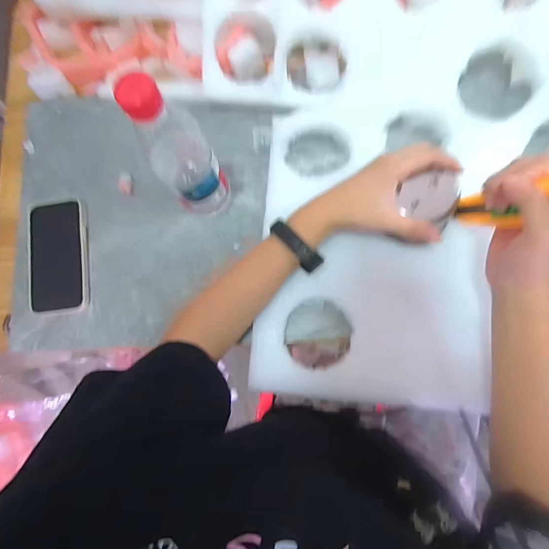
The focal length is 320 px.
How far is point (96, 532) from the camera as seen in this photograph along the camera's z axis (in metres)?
0.22

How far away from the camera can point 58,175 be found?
18.01 inches

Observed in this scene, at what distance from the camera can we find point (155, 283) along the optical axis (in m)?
0.40

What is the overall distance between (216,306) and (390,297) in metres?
0.18

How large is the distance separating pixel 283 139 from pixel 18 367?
2.097 ft

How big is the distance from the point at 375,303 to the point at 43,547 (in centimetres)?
31.8

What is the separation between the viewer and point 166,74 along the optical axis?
460 millimetres

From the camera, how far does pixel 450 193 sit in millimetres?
315

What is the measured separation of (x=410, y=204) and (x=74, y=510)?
369mm

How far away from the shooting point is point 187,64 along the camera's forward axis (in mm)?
450

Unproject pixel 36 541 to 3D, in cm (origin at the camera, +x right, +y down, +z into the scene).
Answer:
(-14.0, 15.9, 17.7)

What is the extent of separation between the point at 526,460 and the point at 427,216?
237mm

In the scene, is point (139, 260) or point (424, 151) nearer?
point (424, 151)

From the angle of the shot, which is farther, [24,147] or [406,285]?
[24,147]

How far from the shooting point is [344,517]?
30.7 cm

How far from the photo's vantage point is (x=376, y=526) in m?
0.30

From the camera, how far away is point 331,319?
14.38 inches

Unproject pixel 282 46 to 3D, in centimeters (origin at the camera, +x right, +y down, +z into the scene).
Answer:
(1.1, -26.5, 40.2)

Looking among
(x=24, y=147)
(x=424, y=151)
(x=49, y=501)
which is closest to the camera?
(x=49, y=501)

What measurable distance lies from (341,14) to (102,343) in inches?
18.84

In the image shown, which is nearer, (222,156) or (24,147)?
(222,156)

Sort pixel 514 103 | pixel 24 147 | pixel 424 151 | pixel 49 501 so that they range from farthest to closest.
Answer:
pixel 24 147 > pixel 514 103 > pixel 424 151 > pixel 49 501

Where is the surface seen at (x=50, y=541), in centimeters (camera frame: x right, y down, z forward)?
(-13.9, 16.7, 18.5)
